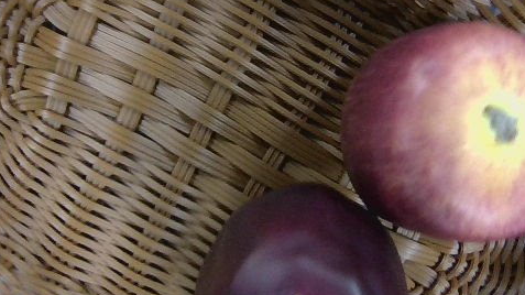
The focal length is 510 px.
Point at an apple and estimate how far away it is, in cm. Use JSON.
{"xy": [463, 137], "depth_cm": 14.9}
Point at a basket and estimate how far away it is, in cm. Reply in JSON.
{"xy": [157, 32], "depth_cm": 21.0}
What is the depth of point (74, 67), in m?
0.21
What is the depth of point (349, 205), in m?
0.16
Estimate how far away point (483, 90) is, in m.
0.15
